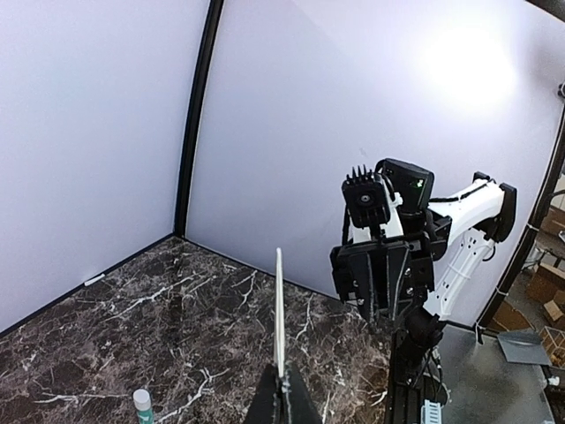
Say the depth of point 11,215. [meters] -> It's about 0.414 meters away.
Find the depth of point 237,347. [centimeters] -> Roughly 57.3 centimeters.
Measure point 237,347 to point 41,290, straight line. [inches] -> I'd say 17.6 inches.
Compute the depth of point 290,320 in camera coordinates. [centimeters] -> Estimated at 68.5 centimeters.
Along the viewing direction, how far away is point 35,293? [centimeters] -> Depth: 49.2 centimeters.
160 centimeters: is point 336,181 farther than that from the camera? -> no
